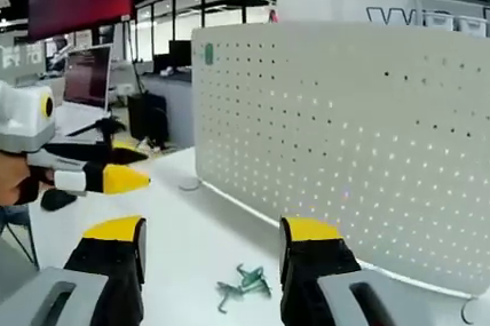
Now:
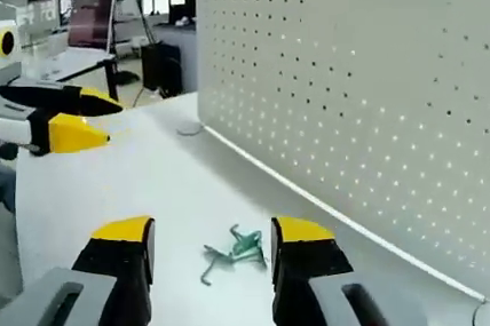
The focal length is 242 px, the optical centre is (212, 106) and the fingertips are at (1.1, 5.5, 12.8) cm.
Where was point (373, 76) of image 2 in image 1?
[358, 122]
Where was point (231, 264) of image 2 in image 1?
[241, 295]
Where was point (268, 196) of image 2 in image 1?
[266, 239]
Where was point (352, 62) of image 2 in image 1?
[336, 112]
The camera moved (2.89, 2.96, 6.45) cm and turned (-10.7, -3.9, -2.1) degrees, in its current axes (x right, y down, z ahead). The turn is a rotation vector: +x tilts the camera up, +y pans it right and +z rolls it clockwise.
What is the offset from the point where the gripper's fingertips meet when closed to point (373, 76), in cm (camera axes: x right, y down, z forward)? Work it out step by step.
Match in image 1: (358, 122)
Lens distortion: too large to triangulate
Estimated depth ~ 22.0 cm
Right of the camera ~ 17.6 cm
Down from the camera ~ -3.4 cm
From the fingertips = (right, down, depth) - fingertips = (17.6, -3.4, 22.0) - (1.1, 5.5, 12.8) = (16.5, -8.9, 9.2) cm
Between the fingers? no
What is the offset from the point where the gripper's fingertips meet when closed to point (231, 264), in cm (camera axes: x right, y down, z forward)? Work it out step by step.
Match in image 1: (241, 295)
Lens distortion: too large to triangulate
Estimated depth ~ 24.3 cm
Right of the camera ~ 2.3 cm
Down from the camera ~ 18.7 cm
From the fingertips = (right, down, depth) - fingertips = (2.3, 18.7, 24.3) - (1.1, 5.5, 12.8) = (1.2, 13.2, 11.5) cm
Between the fingers? no
